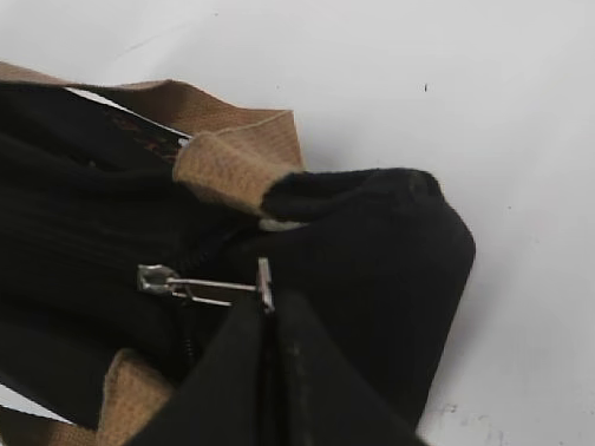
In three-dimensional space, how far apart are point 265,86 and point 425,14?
10.4 cm
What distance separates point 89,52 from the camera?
40.2 cm
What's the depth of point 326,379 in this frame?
8.5 cm
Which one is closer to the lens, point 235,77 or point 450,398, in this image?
Point 450,398
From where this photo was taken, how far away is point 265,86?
36.3 cm
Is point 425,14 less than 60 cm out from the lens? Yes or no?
Yes
